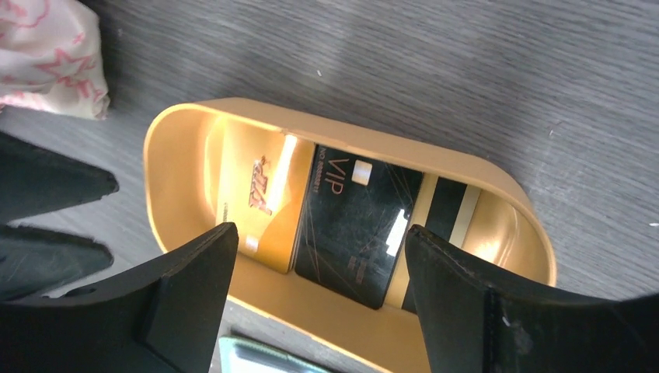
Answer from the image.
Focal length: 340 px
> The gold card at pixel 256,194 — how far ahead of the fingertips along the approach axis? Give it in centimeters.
Around 3.7 cm.
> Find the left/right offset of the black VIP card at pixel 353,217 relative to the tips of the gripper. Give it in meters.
Right by 0.017 m.
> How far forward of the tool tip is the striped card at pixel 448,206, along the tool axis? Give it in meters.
Around 0.010 m.
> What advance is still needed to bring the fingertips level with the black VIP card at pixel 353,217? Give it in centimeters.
Around 1.7 cm.
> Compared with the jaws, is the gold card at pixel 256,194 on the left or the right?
Left.
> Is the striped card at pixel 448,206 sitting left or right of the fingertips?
Right.
